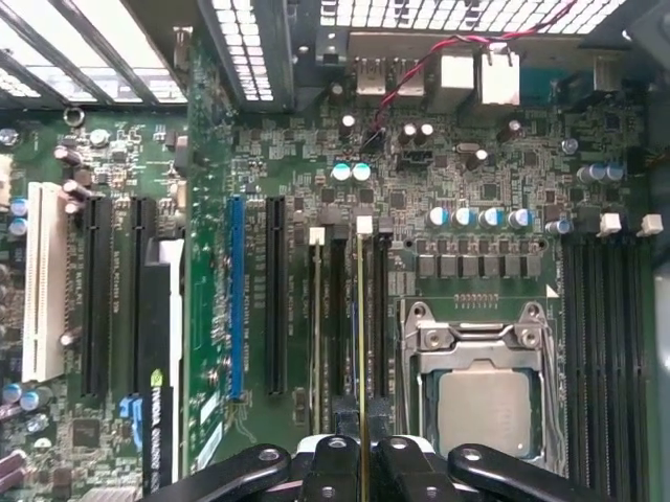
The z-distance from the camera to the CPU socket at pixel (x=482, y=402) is 0.19 metres.
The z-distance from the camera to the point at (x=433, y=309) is 0.20 metres.
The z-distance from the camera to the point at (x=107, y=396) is 0.19 metres.
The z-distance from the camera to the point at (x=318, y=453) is 0.11 metres.
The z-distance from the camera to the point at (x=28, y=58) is 0.15 metres.
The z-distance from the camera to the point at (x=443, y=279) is 0.20 metres.
